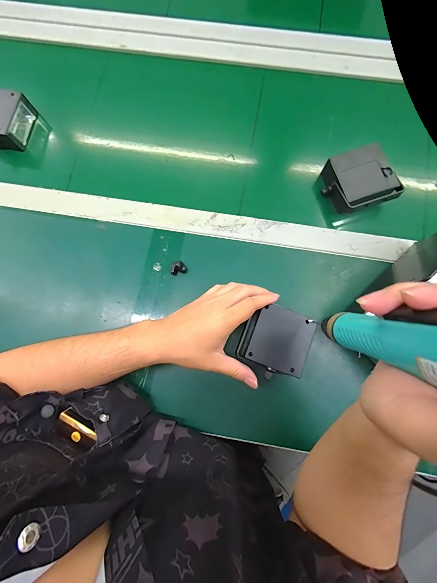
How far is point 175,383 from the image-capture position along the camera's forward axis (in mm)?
397

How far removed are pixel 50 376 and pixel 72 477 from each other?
0.123m

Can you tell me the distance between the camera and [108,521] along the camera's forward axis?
0.212 metres

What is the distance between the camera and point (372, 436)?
0.619 feet

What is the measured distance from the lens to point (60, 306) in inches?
16.97

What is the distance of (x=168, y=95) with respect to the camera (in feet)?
2.027

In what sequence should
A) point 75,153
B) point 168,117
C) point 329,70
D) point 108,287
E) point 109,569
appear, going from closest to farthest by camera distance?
1. point 109,569
2. point 108,287
3. point 329,70
4. point 168,117
5. point 75,153

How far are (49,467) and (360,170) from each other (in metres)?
0.535

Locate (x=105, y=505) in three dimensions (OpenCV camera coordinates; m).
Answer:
(-0.091, 0.171, 0.210)

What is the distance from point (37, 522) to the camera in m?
0.172

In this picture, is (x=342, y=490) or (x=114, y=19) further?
(x=114, y=19)

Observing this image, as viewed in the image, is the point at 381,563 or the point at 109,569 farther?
the point at 381,563

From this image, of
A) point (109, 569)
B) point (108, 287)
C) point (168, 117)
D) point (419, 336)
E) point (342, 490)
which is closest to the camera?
point (419, 336)

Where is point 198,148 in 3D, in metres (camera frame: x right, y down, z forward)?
(-0.063, -0.453, 0.833)

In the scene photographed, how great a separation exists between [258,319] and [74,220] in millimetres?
339

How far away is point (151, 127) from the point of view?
0.795 metres

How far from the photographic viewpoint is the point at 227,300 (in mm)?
344

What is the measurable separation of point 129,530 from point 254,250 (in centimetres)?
36.0

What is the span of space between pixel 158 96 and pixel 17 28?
28.1cm

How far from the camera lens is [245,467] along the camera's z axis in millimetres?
385

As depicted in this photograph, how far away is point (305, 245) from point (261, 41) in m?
0.398

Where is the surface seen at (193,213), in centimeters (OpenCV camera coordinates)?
(-4.1, -12.8, 43.4)

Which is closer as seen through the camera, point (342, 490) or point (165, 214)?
point (342, 490)
